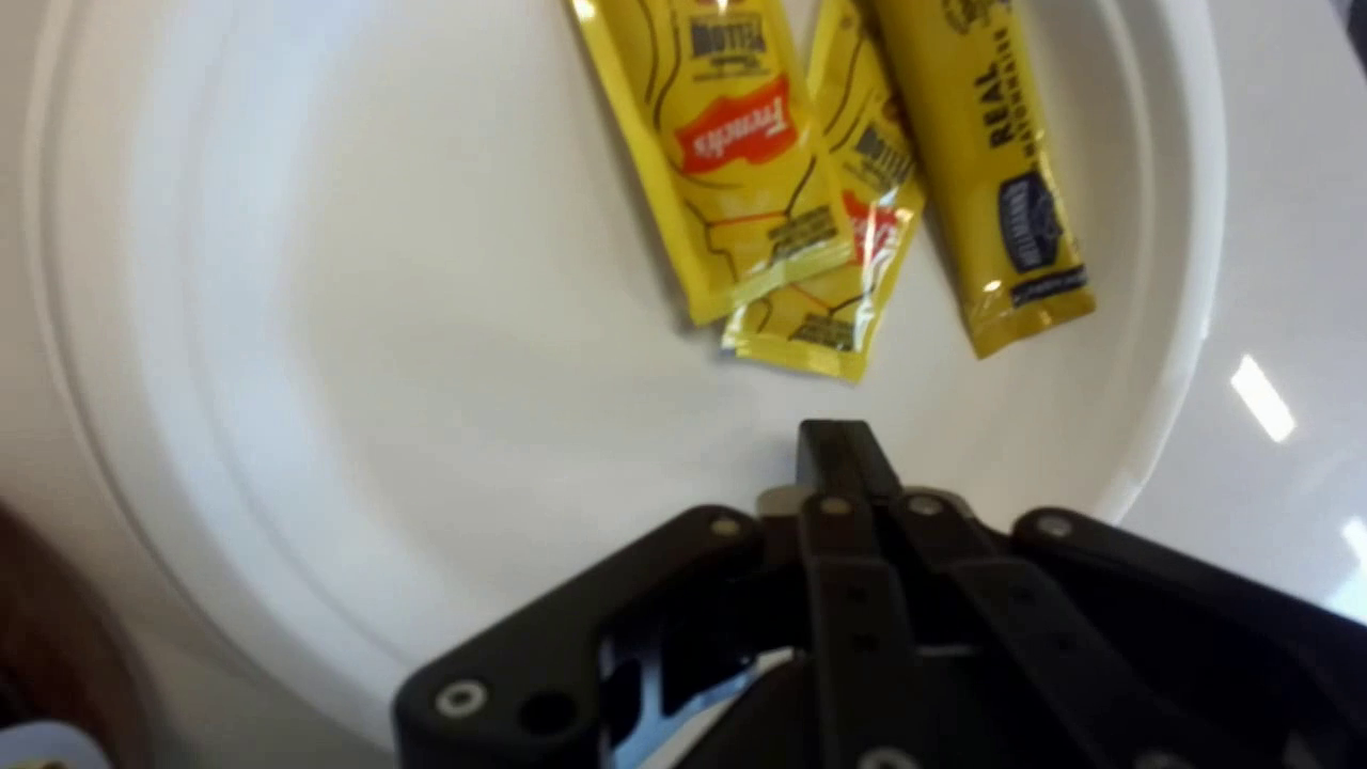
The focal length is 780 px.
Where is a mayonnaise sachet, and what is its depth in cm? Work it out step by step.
Position in the image: (987, 170)
Edge pixels: (926, 179), (1045, 142)
Apparent size = √((1045 − 926)² + (179 − 142)²) = 125 px
Real size ≈ 2.6 cm
Distance = focal length × real size ÷ apparent size = 780 × 2.6 ÷ 125 = 16.2 cm
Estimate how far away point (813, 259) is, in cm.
16.2
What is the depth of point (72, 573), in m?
0.15
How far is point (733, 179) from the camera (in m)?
0.15
